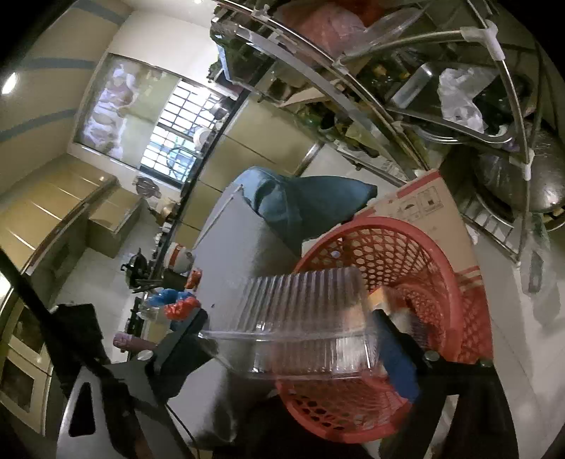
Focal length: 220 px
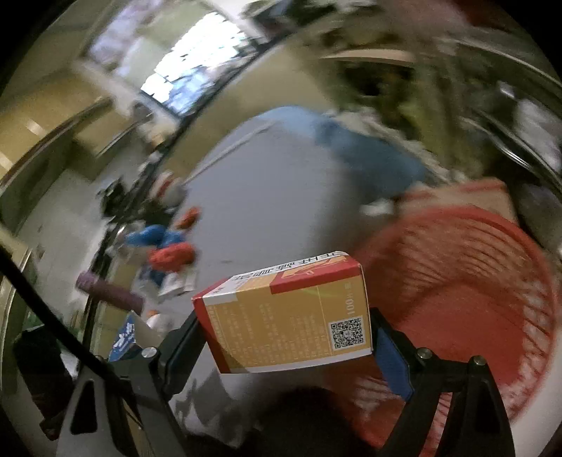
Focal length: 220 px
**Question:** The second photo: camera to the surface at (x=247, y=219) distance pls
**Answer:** The depth is 0.31 m.

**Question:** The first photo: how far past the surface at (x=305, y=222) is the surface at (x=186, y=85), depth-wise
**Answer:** by 1.27 m

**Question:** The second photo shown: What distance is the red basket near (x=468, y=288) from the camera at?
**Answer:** Roughly 0.18 m from the viewpoint.

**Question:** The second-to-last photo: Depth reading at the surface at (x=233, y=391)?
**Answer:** Estimated at 0.26 m.

